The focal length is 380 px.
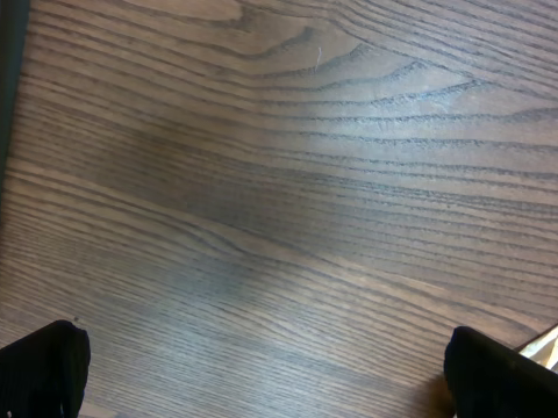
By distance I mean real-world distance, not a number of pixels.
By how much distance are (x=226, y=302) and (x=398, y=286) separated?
110mm

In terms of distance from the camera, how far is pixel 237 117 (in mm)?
218

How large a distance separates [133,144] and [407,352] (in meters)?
0.22

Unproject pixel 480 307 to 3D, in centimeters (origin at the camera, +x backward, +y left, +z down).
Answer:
(-24.1, -12.7, 6.2)

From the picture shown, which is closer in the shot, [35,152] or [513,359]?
[513,359]

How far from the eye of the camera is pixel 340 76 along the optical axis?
21.1 centimetres

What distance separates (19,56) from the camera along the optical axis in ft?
0.69

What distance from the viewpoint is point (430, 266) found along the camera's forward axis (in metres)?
0.24

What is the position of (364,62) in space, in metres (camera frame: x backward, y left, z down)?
(-0.209, -0.047, -0.081)

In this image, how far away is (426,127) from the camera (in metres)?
0.22

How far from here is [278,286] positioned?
0.24m

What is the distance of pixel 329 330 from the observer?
249 mm

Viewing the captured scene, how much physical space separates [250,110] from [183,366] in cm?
17.8

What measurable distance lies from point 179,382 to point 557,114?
0.945ft

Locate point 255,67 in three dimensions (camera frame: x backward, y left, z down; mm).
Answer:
(-212, 14, -79)

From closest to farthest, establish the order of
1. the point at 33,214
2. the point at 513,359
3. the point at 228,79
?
the point at 513,359
the point at 228,79
the point at 33,214

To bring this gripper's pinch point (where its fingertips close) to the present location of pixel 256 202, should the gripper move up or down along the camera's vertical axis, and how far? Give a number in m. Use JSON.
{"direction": "up", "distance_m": 0.038}

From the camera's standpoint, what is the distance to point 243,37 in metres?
0.21

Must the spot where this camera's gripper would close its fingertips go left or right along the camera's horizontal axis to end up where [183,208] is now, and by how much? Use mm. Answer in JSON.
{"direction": "left", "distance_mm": 55}

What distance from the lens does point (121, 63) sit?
21.3cm

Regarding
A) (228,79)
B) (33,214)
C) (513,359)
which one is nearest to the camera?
(513,359)

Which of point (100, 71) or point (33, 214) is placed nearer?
point (100, 71)

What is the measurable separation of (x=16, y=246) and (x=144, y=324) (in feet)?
0.32

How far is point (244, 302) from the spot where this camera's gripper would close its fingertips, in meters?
0.15

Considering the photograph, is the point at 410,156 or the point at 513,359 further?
the point at 410,156

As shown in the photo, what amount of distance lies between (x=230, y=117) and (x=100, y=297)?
0.15 meters

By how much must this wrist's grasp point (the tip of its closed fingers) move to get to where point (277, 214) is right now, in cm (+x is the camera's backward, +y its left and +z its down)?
(-13.6, -0.4, -3.1)
